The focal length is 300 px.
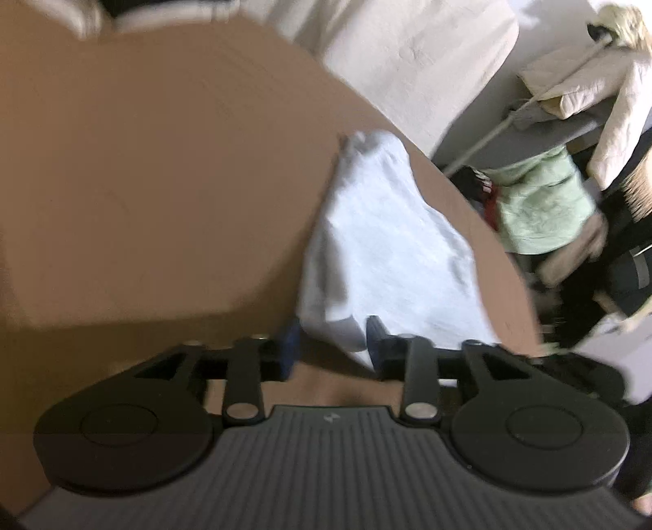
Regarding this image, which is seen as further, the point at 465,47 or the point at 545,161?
the point at 545,161

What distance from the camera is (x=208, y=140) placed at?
0.27 m

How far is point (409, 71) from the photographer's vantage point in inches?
30.91

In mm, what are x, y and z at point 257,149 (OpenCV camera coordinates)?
(-79, -123, 311)

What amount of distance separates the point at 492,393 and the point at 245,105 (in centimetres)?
40.3

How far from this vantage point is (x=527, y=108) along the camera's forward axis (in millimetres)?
823

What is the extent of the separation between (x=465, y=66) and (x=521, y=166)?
1.670 ft

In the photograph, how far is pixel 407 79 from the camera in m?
0.80

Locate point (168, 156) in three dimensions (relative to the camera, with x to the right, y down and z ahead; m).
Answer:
(-0.141, -0.093, 0.230)

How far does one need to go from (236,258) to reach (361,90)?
0.78m

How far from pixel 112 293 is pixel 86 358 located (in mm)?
43

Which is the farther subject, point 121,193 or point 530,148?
point 530,148

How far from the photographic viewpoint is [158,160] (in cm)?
22.0

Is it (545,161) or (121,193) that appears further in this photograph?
(545,161)

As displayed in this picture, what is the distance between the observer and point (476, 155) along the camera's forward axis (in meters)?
1.05

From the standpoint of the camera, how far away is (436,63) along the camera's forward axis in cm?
76.9

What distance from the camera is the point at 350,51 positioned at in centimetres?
73.7

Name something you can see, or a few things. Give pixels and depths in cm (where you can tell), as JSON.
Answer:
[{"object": "brown table", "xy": [155, 171], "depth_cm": 21.3}, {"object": "white towel", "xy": [383, 253]}, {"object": "pale green quilted garment", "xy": [538, 208], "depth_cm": 107.1}]
